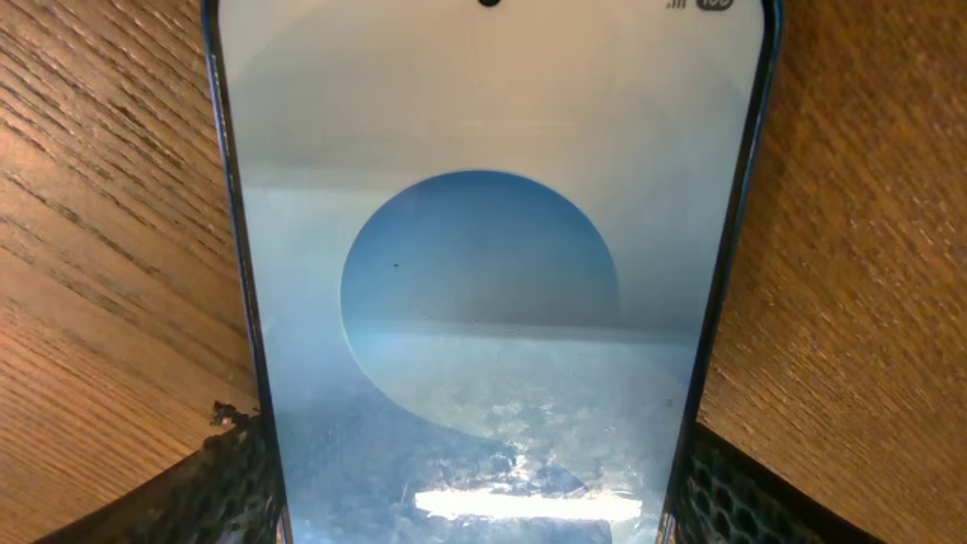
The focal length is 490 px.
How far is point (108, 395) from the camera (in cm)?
9.6
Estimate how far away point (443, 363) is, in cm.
7.9
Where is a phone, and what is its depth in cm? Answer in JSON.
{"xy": [488, 150], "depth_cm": 6.5}
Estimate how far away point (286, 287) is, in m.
0.07
